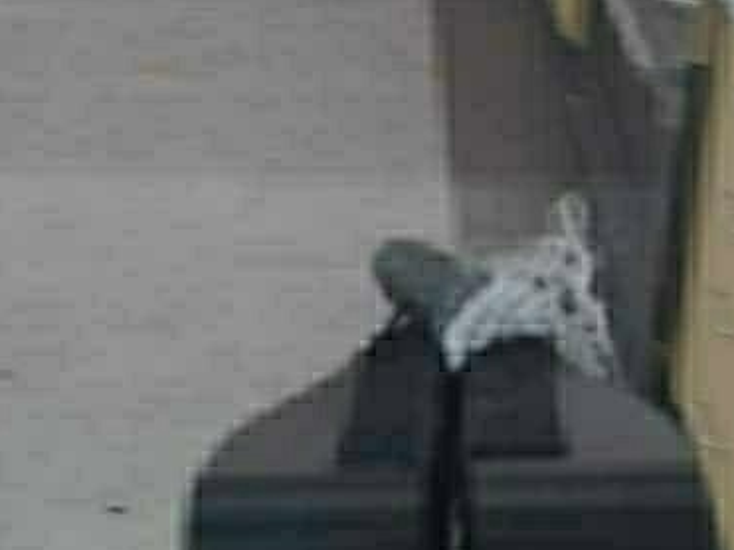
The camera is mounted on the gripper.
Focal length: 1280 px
<question>How far is point column 0, row 469 from me, looking through this camera?
a) 0.96 m
b) 1.99 m</question>
<answer>b)</answer>
<question>Quick one: depth of point column 477, row 109?
a) 2.95 m
b) 0.91 m
c) 1.99 m
d) 1.34 m</question>
<answer>a)</answer>
<question>Is point column 111, row 410 or point column 6, row 40 the nearer one?
a) point column 6, row 40
b) point column 111, row 410</question>
<answer>b)</answer>
<question>what is distance between point column 111, row 410 and point column 99, row 465
a) 0.50 m
b) 0.25 m
c) 0.13 m</question>
<answer>c)</answer>
<question>What distance separates point column 0, row 469 from point column 6, row 40?
a) 1.56 m
b) 0.79 m</question>
<answer>a)</answer>
